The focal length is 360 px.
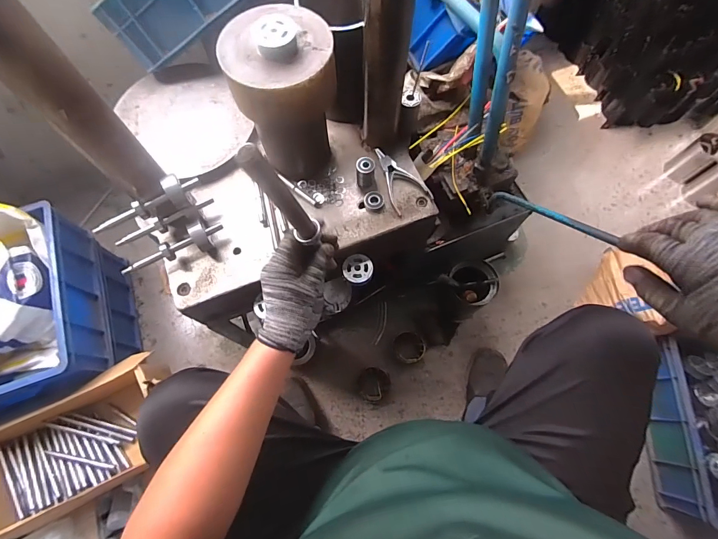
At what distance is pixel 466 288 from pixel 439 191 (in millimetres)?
245

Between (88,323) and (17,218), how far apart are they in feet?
0.863

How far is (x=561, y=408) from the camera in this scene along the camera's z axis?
528 millimetres

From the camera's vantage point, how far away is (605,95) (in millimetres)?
1252

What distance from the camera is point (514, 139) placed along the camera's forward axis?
111.6 centimetres

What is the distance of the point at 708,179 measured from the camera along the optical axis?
1078 millimetres

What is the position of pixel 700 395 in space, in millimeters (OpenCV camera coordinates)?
(772, 285, 820)

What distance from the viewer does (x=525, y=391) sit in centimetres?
56.0

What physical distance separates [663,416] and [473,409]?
429 millimetres

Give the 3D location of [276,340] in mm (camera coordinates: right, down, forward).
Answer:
(-98, 85, 430)

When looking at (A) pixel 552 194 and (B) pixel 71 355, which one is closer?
(B) pixel 71 355

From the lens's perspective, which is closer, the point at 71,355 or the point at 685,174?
the point at 71,355

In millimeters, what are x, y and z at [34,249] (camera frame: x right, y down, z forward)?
(-711, -44, 795)

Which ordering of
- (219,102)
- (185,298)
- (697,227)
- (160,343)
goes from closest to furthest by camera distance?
(697,227) → (185,298) → (219,102) → (160,343)

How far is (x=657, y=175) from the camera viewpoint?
118.6 centimetres

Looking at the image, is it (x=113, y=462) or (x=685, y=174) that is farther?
(x=685, y=174)

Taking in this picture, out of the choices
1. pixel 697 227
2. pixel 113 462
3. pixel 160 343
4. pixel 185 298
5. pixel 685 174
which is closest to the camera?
pixel 697 227

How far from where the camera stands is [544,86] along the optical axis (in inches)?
42.26

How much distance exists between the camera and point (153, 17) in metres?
0.628

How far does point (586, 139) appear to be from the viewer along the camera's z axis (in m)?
1.216

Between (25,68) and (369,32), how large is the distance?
37.6cm

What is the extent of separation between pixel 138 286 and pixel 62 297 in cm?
28.5

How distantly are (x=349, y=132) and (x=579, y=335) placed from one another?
1.680 ft
